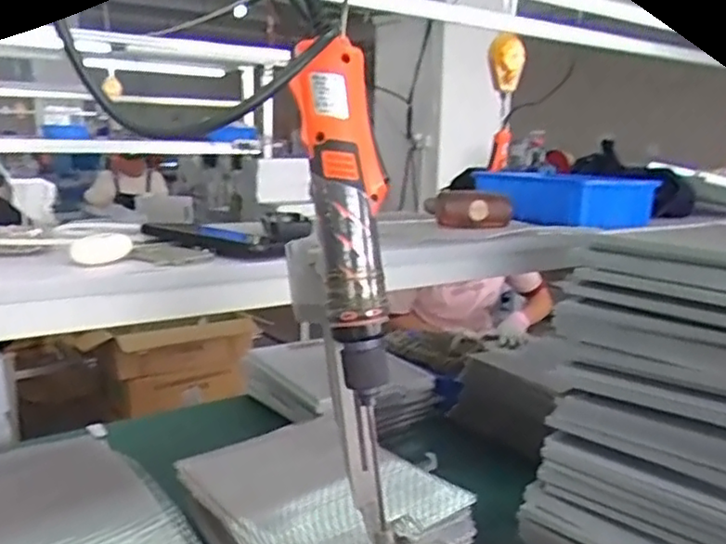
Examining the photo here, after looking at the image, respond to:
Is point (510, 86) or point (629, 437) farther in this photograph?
point (510, 86)

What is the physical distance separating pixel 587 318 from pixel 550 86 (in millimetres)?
1184

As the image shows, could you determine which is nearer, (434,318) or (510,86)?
(510,86)

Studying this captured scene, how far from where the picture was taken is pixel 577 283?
74.3cm

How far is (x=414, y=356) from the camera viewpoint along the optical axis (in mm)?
1510

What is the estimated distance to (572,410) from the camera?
74.6cm

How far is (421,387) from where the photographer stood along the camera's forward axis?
134.9cm

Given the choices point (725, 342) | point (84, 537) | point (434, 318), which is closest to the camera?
point (725, 342)

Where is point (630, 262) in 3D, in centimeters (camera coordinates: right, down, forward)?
(27.2, -1.0, 68.2)

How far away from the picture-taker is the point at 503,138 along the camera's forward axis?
148.4 centimetres

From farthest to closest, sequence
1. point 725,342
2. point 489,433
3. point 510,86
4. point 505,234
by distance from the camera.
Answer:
point 510,86 > point 489,433 > point 505,234 > point 725,342

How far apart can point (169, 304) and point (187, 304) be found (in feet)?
0.058

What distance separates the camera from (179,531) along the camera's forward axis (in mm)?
670

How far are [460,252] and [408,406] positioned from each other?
1.609 feet

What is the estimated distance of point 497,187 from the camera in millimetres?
1089

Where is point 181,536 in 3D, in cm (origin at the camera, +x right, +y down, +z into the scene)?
(-18.0, 26.1, 66.5)

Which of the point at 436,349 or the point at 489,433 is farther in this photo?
the point at 436,349

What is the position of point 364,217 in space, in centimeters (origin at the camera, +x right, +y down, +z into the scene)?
(0.1, -3.2, 39.2)

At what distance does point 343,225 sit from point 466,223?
52.0 centimetres

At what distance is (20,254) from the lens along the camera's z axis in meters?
0.644

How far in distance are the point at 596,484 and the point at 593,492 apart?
0.43 inches

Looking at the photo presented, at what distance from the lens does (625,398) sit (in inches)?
27.45

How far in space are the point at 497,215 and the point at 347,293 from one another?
56.1 cm
